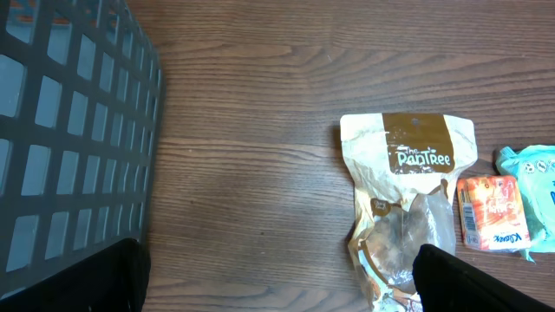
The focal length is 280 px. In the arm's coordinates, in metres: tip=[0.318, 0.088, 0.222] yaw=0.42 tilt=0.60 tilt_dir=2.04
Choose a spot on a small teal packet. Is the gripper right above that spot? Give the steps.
Small teal packet: at (529, 165)
Where the gripper would land: (283, 215)
Error right in the image ≈ 0.263 m
Error up in the image ≈ 0.057 m
Image right, in the arm's axes = (cos(yaw), sin(yaw)) = (cos(0.42), sin(0.42)) = (0.913, 0.408)
Image up, in the arm's axes = (-sin(yaw), cos(yaw)) = (-0.408, 0.913)
Move = error right · image right + error up · image up = 0.263 · (0.913, 0.408) + 0.057 · (-0.408, 0.913) = (0.217, 0.159) m
Goal = tip + move = (0.318, 0.088) + (0.217, 0.159) = (0.535, 0.247) m
Distance to move = √(0.217² + 0.159²) = 0.269 m
Lined up (within 0.02 m)? 0.269 ≥ 0.02, so no
